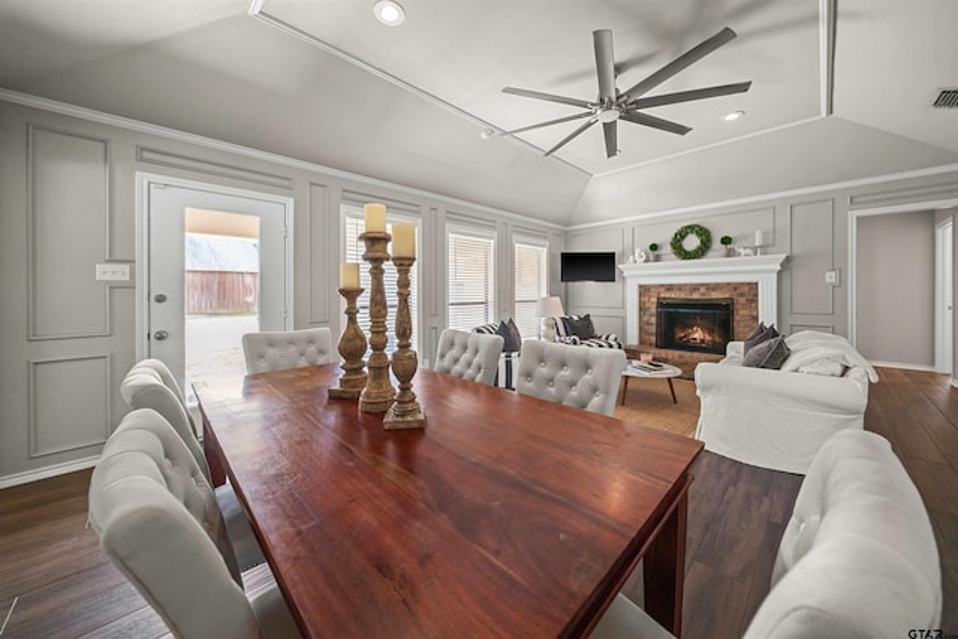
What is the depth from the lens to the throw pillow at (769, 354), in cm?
276.6
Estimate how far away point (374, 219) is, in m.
1.309
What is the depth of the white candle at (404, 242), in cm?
122.9
